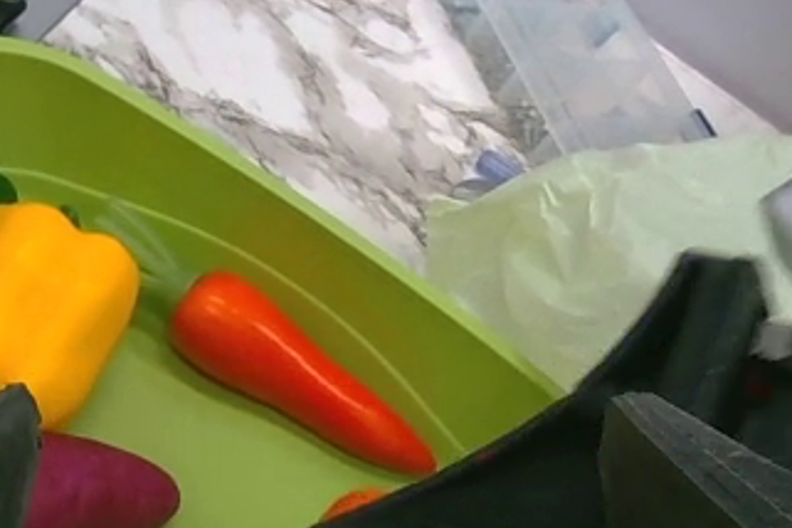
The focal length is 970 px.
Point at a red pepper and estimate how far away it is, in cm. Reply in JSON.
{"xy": [235, 334], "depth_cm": 42.1}
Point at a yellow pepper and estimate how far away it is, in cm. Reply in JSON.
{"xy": [38, 297], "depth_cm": 35.1}
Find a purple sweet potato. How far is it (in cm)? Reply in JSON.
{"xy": [102, 497], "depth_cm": 35.3}
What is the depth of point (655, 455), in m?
0.123
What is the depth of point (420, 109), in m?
0.612
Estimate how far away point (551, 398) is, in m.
0.424
